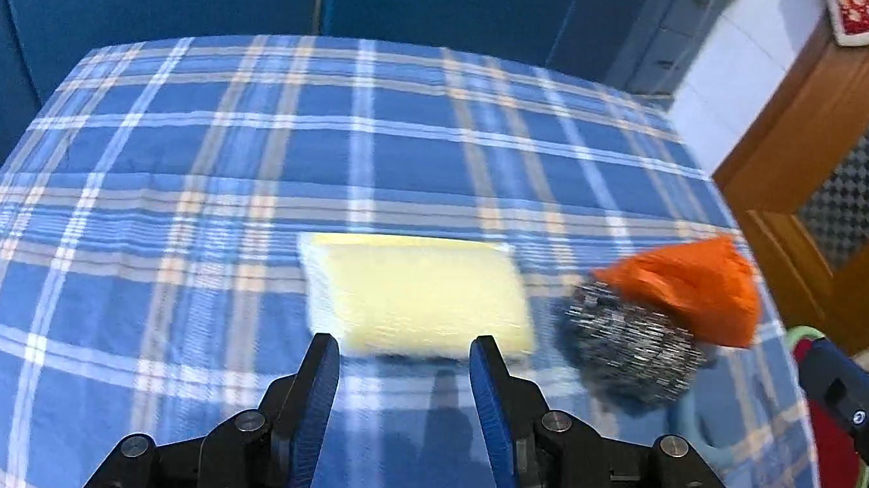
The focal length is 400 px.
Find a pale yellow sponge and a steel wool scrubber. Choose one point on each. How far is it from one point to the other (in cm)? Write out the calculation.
Pale yellow sponge: pixel (417, 298), depth ≈ 14.7 cm
Steel wool scrubber: pixel (625, 342), depth ≈ 13.6 cm
Offset in the image plane ≈ 8.3 cm
Depth offset = 14.7 - 13.6 = 1.1 cm
Straight-line distance = √(offset in the image plane² + depth offset²) = √(8.3² + 1.1²) = 8.4 cm
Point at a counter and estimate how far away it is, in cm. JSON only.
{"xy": [210, 212], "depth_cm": 17.4}
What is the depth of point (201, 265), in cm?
15.8
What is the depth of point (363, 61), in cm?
27.2
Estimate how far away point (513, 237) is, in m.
0.198
